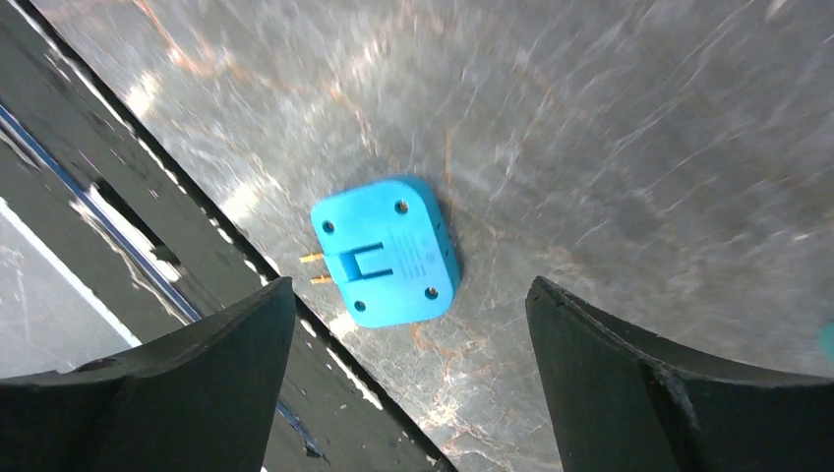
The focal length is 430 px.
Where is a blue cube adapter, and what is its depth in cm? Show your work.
Pixel: (378, 221)
Endpoints: (366, 185), (410, 322)
Apparent size = √((410 − 366)² + (322 − 185)²) = 144 px
Physical size ≈ 6.4 cm
Depth = focal length × physical size ÷ apparent size = 430 × 6.4 ÷ 144 = 19.1 cm
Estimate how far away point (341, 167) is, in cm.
19.3
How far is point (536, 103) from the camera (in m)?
0.161
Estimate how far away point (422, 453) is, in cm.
24.3
